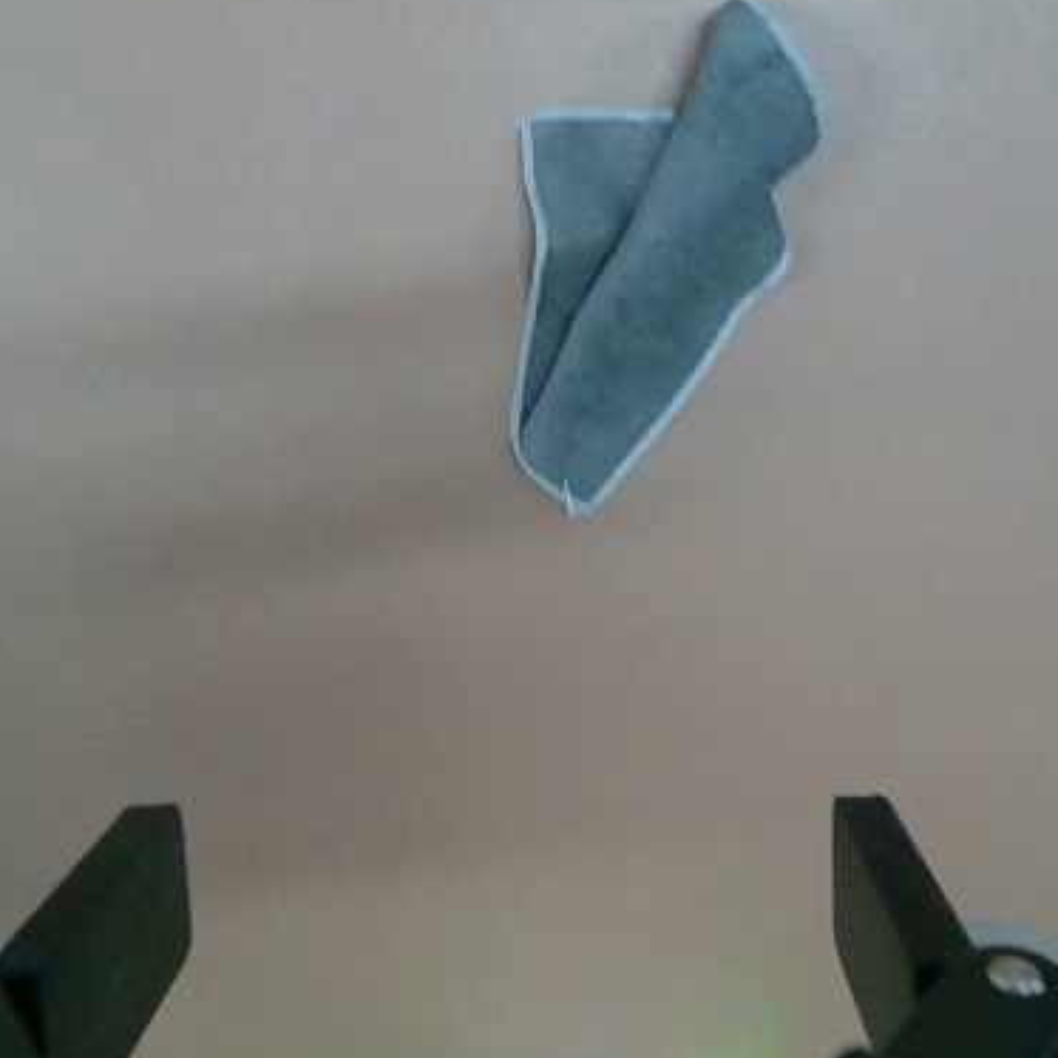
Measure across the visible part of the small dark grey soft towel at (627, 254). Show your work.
Real size ≈ 12.4 cm
Edge pixels: (536, 252), (785, 260)
Apparent size = √((785 − 536)² + (260 − 252)²) = 249 px
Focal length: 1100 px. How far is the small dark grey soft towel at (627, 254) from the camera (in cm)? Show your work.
Distance from the camera = focal length × real size / apparent size = 1100 × 12.4 / 249 = 54.8 cm
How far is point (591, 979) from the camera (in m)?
0.65
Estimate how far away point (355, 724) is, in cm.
61.4
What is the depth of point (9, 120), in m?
0.54
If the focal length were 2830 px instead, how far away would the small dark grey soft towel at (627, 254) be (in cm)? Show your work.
Distance from the camera = focal length × real size / apparent size = 2830 × 12.4 / 249 = 140.9 cm
